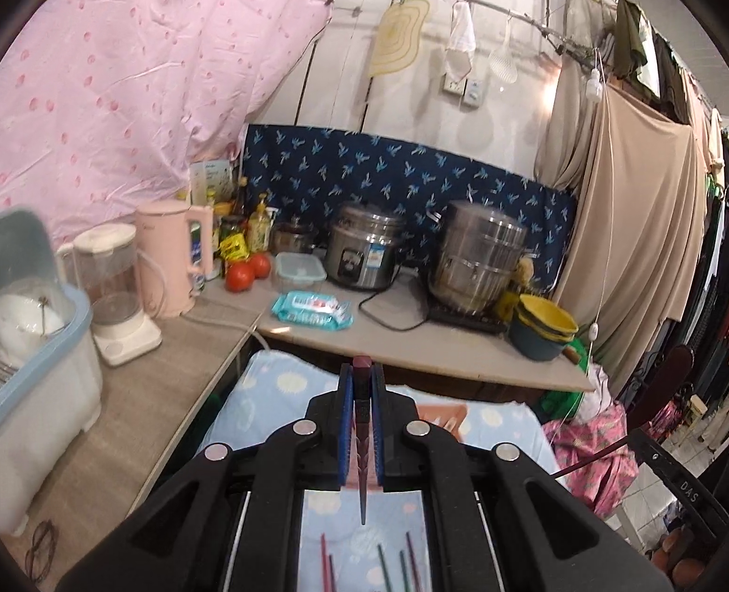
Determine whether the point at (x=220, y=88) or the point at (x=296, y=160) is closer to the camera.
The point at (x=220, y=88).
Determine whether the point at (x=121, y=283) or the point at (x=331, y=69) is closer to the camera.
The point at (x=121, y=283).
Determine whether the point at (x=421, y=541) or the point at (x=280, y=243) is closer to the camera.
The point at (x=421, y=541).
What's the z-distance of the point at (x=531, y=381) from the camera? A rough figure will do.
Roughly 0.69m.
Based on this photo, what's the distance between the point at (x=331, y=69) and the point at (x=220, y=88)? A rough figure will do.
Roughly 0.52m.
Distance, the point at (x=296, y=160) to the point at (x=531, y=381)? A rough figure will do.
Roughly 1.13m.
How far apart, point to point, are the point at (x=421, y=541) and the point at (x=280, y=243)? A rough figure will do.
Roughly 1.00m.
